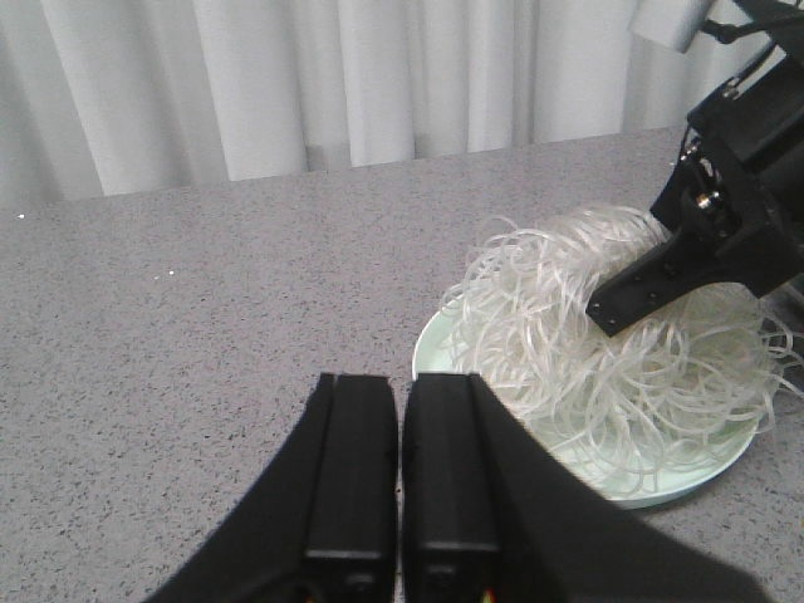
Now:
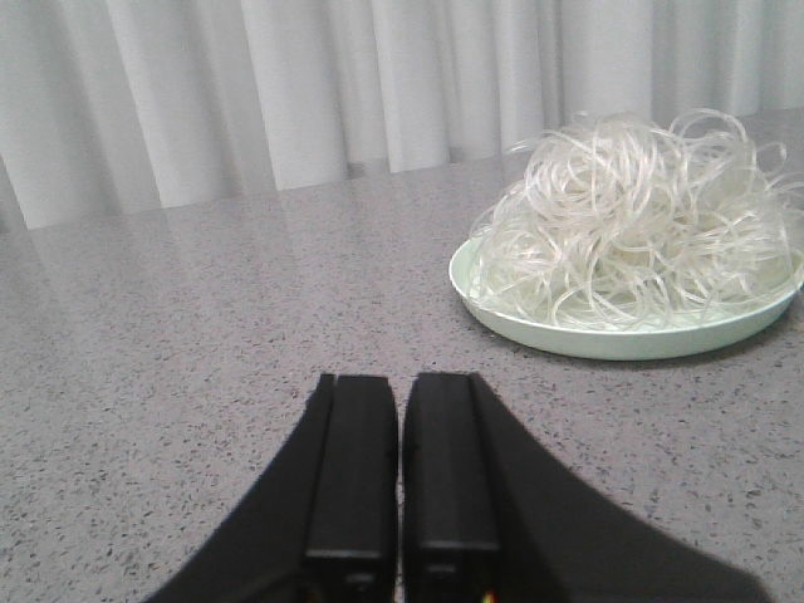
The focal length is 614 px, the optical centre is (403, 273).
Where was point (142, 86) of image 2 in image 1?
[75, 61]
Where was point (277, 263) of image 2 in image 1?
[237, 302]
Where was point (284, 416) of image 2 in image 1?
hidden
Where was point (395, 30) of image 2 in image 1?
[362, 15]
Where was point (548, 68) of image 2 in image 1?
[522, 58]
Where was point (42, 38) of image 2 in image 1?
out of view
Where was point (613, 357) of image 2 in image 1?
hidden
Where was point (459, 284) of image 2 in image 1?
hidden
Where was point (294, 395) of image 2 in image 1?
hidden
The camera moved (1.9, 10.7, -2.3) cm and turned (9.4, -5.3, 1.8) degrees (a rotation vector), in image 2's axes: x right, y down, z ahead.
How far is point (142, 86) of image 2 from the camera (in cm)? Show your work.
Same point in image 1: (75, 61)
Lens distortion: small
With the camera's turn undone = (75, 61) rotated by (-9.4, 5.3, -1.8) degrees = (151, 184)
Disparity in y = 184 - 86 = 98 px
Pixels from centre = 184 - 273 = -89 px
Depth = (focal length · move down - pixels from centre · move ahead) / disparity = (614 · 10.7 - (-89) · (-2.3)) / 98 = (6569.8 - 204.7) / 98 = 6365.1 / 98 = 65.0 cm
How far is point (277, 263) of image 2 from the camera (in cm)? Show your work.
Same point in image 1: (237, 302)
Lens distortion: small
With the camera's turn undone = (237, 302) rotated by (-9.4, 5.3, -1.8) degrees = (296, 407)
Disparity in y = 407 - 263 = 144 px
Pixels from centre = 407 - 273 = 134 px
Depth = (focal length · move down - pixels from centre · move ahead) / disparity = (614 · 10.7 - 134 · (-2.3)) / 144 = (6569.8 - (-308.2)) / 144 = 6878 / 144 = 47.8 cm
